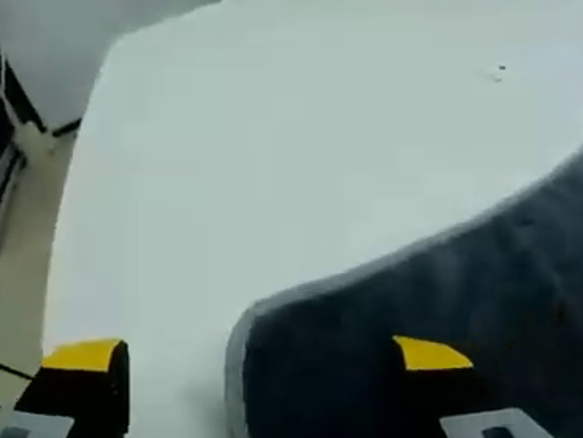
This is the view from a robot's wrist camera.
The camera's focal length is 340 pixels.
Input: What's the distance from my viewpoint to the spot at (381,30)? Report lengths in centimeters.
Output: I'd say 39.7 centimeters.
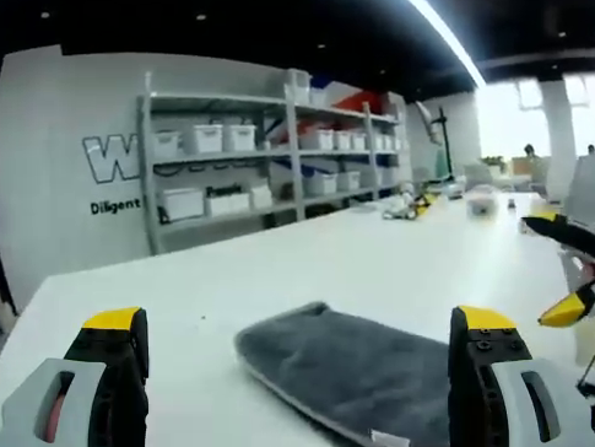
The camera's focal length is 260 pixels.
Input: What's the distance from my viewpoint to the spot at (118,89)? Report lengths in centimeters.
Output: I'd say 222.2 centimeters.
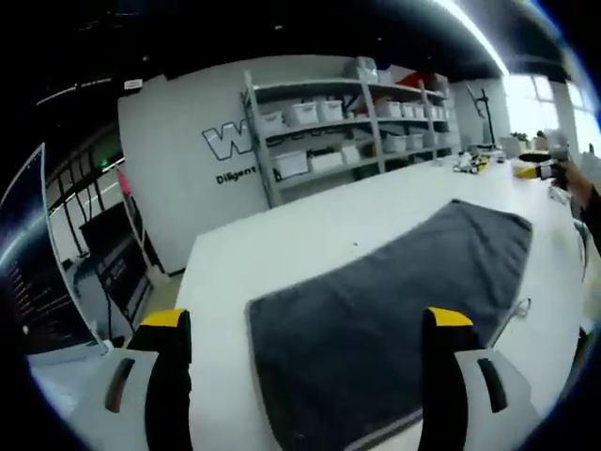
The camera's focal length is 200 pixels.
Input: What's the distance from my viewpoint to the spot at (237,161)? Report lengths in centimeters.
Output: I'd say 277.2 centimeters.
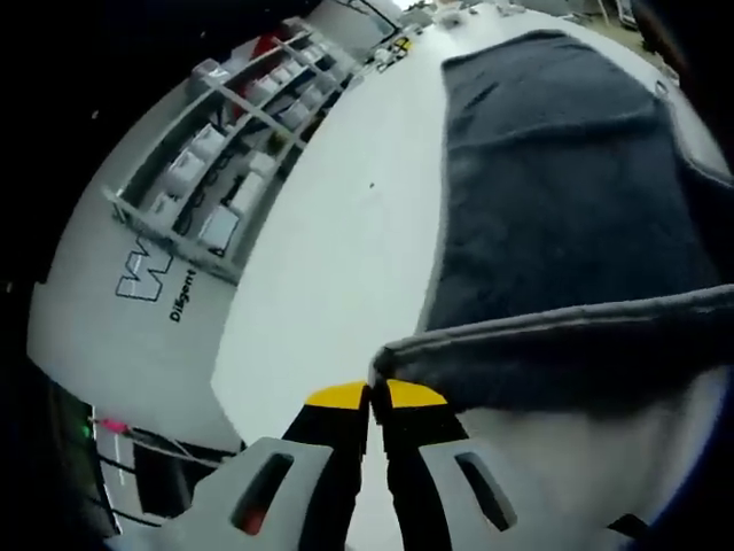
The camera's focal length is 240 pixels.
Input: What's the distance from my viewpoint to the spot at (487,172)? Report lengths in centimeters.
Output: I'd say 22.0 centimeters.
